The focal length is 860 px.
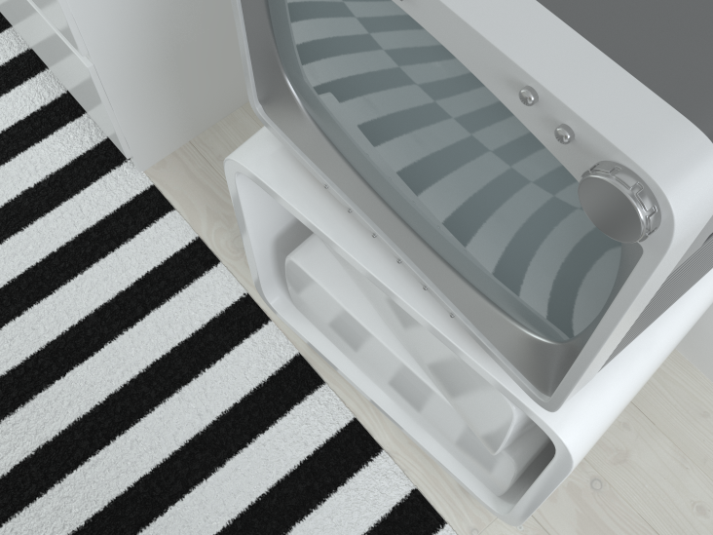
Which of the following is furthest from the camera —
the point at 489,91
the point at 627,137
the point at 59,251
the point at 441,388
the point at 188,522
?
the point at 59,251

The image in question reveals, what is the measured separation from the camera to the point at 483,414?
0.87 m

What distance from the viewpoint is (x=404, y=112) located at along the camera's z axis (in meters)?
0.62

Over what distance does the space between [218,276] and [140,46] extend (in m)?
0.36

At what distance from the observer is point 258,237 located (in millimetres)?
1061

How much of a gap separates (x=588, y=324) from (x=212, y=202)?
883mm

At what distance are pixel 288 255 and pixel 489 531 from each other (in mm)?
464

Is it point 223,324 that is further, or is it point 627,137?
point 223,324

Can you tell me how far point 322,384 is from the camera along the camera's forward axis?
126cm

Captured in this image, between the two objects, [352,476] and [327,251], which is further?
[352,476]

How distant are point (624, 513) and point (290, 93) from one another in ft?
2.46

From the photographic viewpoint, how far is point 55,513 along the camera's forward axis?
46.6 inches

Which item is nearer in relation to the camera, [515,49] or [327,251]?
[515,49]

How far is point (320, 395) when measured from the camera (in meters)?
1.25

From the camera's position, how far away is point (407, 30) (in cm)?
56

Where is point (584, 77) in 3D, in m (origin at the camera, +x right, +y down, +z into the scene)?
(0.12, -0.10, 0.45)

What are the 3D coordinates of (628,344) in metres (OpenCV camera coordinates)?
(0.22, 0.06, 0.72)

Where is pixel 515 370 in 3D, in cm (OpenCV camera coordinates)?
(13, 9, 73)

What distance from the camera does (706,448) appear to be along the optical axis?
1.22m

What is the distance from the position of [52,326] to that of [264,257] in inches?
15.9

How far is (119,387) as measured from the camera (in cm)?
126

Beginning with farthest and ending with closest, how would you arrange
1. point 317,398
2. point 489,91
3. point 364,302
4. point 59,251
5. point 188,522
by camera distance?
point 59,251 > point 317,398 > point 188,522 > point 364,302 > point 489,91

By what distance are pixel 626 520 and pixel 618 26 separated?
0.88 m
